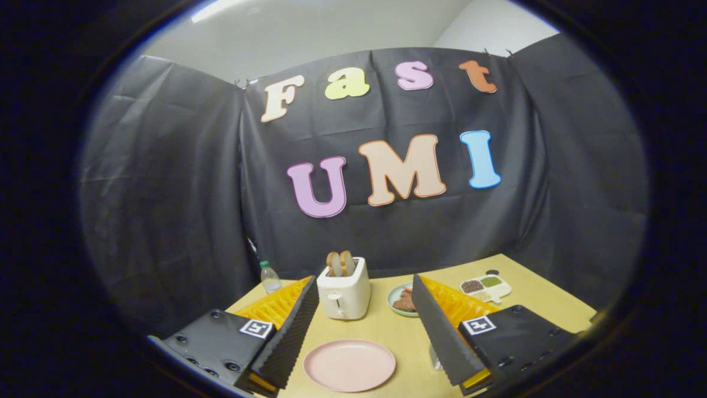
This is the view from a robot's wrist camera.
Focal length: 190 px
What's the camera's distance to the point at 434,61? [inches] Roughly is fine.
30 in
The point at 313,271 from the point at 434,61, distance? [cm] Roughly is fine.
149 cm
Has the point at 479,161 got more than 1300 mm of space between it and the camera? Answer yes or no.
no
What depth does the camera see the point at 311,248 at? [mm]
951 mm
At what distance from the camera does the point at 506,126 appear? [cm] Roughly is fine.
69 cm
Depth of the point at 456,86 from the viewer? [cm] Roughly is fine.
74 cm
